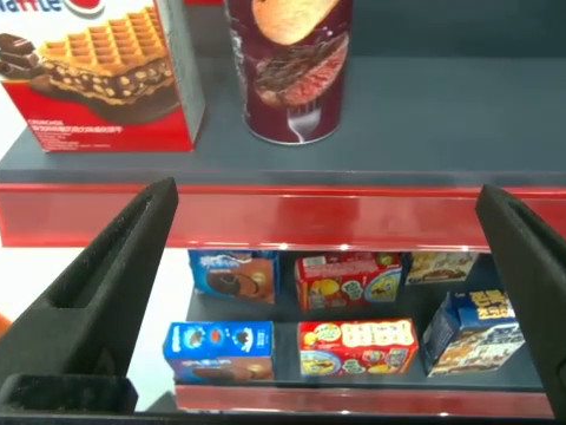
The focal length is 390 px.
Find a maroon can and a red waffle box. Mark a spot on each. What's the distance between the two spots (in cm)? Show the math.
Maroon can: pixel (289, 33), depth: about 18.3 cm
Red waffle box: pixel (105, 95), depth: about 20.2 cm
Offset in the image plane: about 10.0 cm
Depth offset = 20.2 - 18.3 = 1.9 cm
Distance = sqrt(offset in the image plane^2 + depth offset^2) = sqrt(10.0^2 + 1.9^2) = 10.2 cm
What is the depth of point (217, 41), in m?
0.31
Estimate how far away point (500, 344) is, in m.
0.46
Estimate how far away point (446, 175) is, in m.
0.21
